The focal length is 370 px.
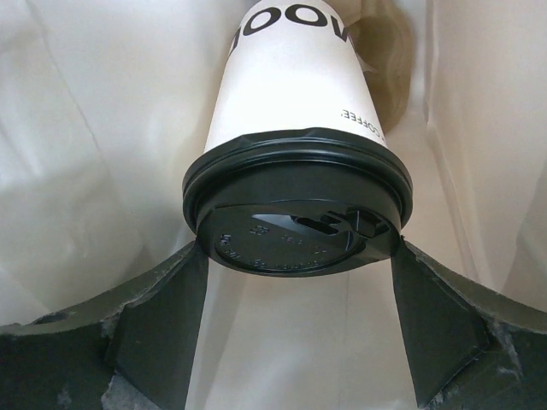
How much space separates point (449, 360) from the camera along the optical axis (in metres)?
0.087

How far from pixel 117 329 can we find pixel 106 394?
1.2 cm

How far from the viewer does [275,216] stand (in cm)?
12.3

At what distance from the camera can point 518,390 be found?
59 mm

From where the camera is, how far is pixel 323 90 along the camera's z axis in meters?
0.141

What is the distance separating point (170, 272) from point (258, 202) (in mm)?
33

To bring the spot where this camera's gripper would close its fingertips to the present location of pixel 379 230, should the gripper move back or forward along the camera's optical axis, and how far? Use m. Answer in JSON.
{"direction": "back", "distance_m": 0.021}

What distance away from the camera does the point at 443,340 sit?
3.57 inches

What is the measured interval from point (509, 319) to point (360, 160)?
6.6 centimetres

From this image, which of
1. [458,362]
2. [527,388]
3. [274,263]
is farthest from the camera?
[274,263]

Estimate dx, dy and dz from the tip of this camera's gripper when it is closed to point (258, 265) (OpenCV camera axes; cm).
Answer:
(-1.7, 0.8, 0.5)

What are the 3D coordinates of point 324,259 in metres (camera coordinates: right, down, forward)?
(0.021, 0.022, 0.148)

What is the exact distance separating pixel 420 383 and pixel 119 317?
88mm

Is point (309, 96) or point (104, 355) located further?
point (309, 96)

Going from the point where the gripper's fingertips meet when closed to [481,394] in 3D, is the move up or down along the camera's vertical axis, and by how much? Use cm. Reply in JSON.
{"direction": "down", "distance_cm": 2.1}

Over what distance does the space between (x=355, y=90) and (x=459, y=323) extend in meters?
0.103

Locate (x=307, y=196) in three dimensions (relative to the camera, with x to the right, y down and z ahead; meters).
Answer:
(0.011, -0.003, 0.116)

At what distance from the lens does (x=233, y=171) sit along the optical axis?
0.128 meters

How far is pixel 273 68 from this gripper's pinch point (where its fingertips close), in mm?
74

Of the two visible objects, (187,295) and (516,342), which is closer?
(516,342)

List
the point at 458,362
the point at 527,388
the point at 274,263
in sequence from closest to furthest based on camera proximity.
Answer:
1. the point at 527,388
2. the point at 458,362
3. the point at 274,263

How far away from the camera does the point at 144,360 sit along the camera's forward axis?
0.090m

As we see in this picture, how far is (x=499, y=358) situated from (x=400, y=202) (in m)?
0.075

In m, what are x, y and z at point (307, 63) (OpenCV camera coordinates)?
(0.014, -0.059, 0.153)

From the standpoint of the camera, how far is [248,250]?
0.142 meters

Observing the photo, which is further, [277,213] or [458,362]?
[277,213]

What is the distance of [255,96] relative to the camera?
5.72 inches
